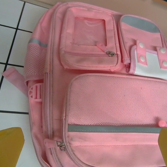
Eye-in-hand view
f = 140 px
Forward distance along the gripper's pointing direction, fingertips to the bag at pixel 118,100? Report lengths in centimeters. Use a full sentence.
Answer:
For the fingertips to be even with the bag at pixel 118,100, the arm must advance 12.3 centimeters.
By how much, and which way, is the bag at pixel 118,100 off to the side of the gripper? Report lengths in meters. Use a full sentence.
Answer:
Relative to the jaws, the side-to-side position of the bag at pixel 118,100 is 0.045 meters right.
